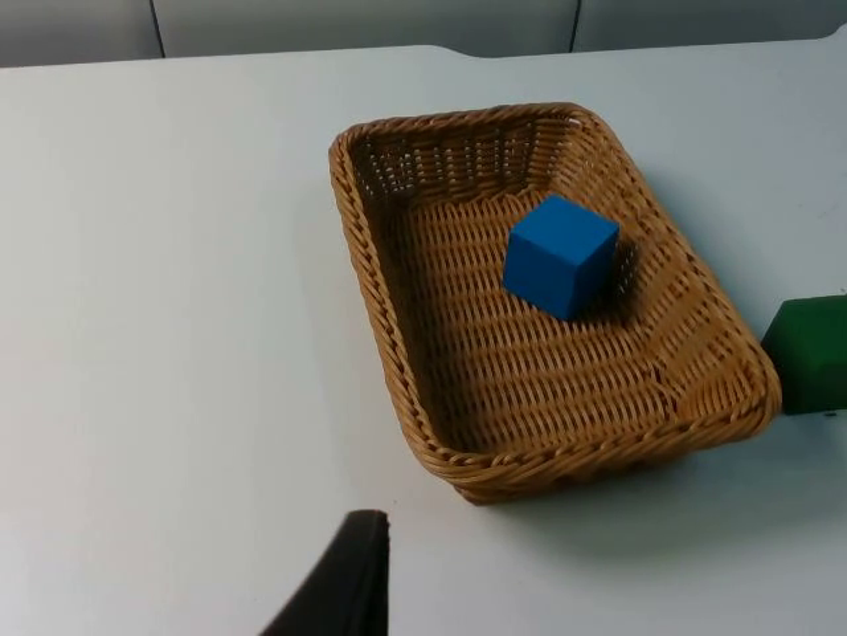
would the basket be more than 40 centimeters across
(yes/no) no
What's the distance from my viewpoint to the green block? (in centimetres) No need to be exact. 47 centimeters
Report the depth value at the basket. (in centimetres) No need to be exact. 48 centimeters
